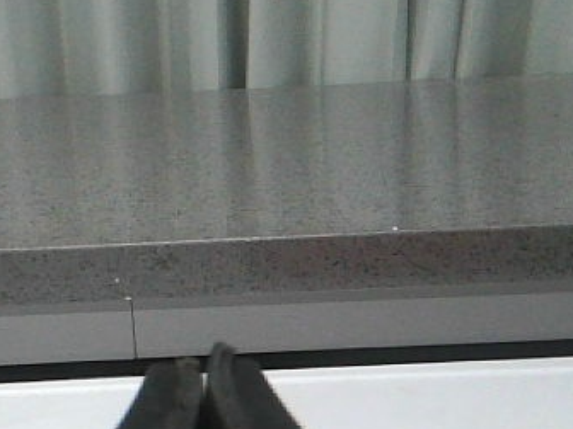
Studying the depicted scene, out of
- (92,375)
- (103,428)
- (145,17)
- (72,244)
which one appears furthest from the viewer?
(145,17)

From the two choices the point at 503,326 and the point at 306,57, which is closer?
the point at 503,326

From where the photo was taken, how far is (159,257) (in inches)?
21.31

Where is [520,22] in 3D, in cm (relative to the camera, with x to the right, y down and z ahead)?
(32.3, -26.6, 121.2)

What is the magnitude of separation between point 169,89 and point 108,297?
65.7 cm

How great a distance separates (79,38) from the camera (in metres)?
1.107

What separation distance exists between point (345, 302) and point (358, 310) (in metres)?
0.012

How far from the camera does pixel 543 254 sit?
56.1cm

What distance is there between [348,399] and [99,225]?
0.206 meters

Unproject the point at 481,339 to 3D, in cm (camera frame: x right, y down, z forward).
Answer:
(13.2, 8.6, 59.0)

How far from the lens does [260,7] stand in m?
1.108

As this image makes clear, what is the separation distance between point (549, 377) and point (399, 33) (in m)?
0.677

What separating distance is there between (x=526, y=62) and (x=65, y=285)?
0.879m

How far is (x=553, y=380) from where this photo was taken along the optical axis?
0.559 metres

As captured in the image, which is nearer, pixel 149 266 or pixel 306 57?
pixel 149 266

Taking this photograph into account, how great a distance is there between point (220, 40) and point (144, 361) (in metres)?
0.634

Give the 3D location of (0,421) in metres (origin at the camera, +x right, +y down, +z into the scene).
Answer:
(-0.180, 0.131, 0.513)

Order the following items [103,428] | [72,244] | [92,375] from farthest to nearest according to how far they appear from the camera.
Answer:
[92,375] > [72,244] > [103,428]

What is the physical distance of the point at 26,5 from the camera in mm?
1079

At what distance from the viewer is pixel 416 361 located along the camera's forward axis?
59.4 cm

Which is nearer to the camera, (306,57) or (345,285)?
(345,285)

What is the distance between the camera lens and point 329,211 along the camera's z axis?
1.957 feet

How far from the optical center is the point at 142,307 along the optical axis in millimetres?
555
